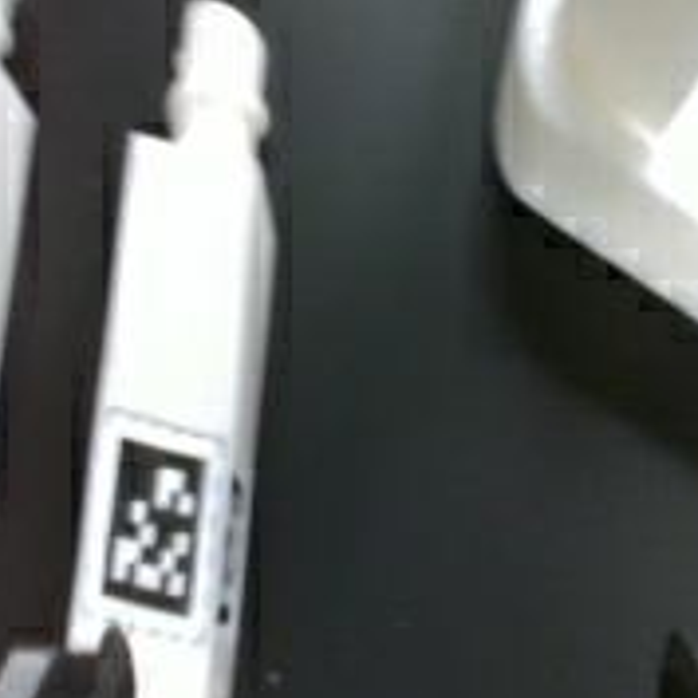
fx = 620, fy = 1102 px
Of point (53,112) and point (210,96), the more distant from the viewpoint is point (53,112).
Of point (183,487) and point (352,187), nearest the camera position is point (183,487).
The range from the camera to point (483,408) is 172 mm.
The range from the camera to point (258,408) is 172 mm.
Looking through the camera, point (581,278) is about 177 mm away.
